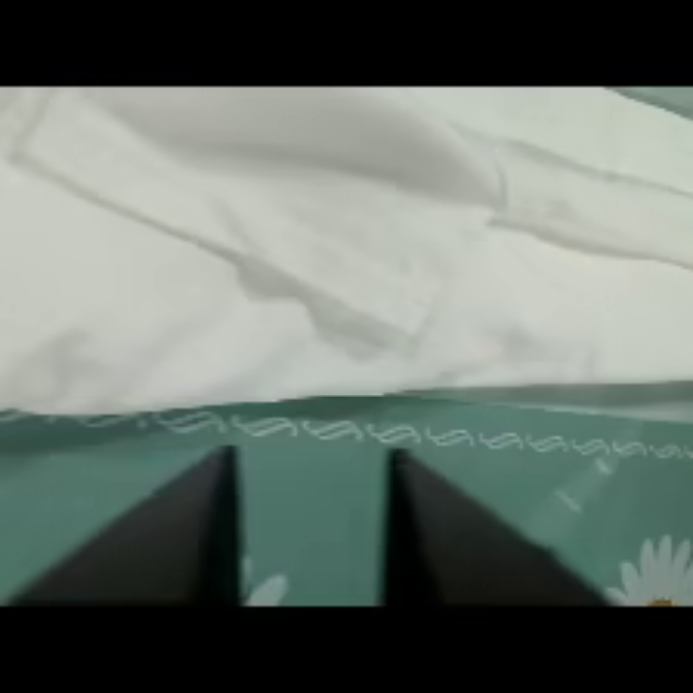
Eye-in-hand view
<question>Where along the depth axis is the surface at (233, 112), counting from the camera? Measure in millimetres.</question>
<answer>The camera is 310 millimetres from the surface at (233, 112).</answer>
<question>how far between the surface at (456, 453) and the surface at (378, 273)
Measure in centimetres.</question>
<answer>Just about 10.2 centimetres.</answer>
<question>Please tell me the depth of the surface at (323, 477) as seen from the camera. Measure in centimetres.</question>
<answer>The depth is 34.0 centimetres.</answer>
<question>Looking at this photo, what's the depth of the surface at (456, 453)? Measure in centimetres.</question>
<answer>About 37.9 centimetres.</answer>
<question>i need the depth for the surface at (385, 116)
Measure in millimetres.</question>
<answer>Approximately 349 millimetres.</answer>
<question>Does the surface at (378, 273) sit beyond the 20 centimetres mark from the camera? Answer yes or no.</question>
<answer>yes</answer>
